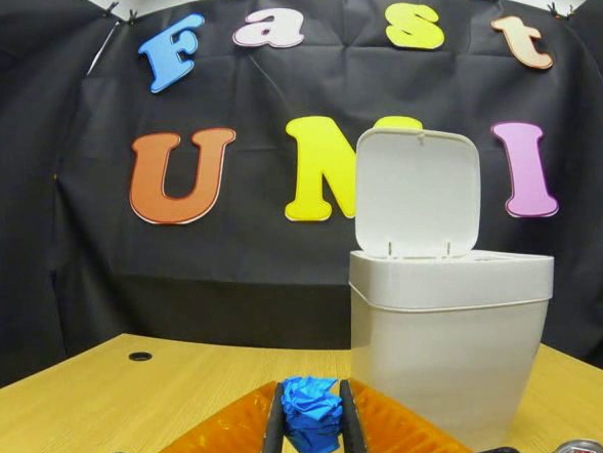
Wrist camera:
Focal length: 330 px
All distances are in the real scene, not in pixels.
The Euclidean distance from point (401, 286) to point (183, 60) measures 1015 mm.
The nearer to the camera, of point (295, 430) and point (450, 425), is point (295, 430).
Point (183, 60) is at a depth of 870 mm.
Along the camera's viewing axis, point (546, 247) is 671 mm out.
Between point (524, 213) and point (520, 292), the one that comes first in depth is point (520, 292).
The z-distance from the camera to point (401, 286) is 240 mm.
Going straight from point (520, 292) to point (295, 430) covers 232 mm.
